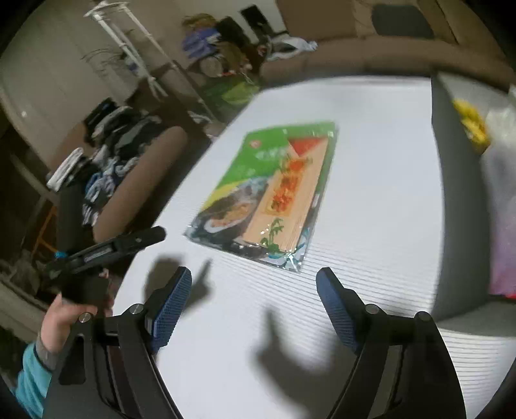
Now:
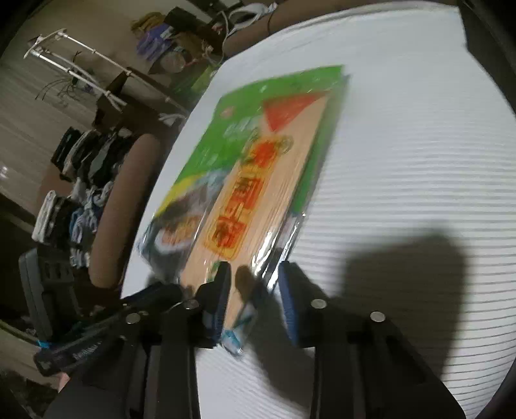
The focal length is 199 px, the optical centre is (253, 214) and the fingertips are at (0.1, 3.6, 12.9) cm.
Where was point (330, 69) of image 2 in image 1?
[329, 124]
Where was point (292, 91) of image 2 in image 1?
[307, 134]
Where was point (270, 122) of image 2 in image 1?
[296, 151]
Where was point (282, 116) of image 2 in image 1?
[304, 148]
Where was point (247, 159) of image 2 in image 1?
[285, 169]
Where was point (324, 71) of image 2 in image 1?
[325, 125]
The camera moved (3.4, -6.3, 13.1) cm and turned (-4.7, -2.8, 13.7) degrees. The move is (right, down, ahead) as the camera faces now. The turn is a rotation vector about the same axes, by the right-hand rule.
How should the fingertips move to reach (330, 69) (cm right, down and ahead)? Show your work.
In image 1: (329, 124)
Lens distortion: too large to triangulate
Depth ~ 15.9 cm
Right of the camera ~ 8.2 cm
Down from the camera ~ -15.4 cm
From the fingertips = (right, down, depth) - fingertips = (8.2, -15.4, 15.9) - (0.1, 3.6, 12.9) = (8.1, -19.0, 3.0) cm
Would the fingertips close on that exact spot? no
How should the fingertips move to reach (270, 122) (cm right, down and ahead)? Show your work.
In image 1: (296, 151)
Lens distortion: too large to triangulate
Depth ~ 17.9 cm
Right of the camera ~ 1.7 cm
Down from the camera ~ -8.9 cm
From the fingertips = (right, down, depth) - fingertips = (1.7, -8.9, 17.9) - (0.1, 3.6, 12.9) = (1.6, -12.5, 5.0) cm
Would the fingertips close on that exact spot? no
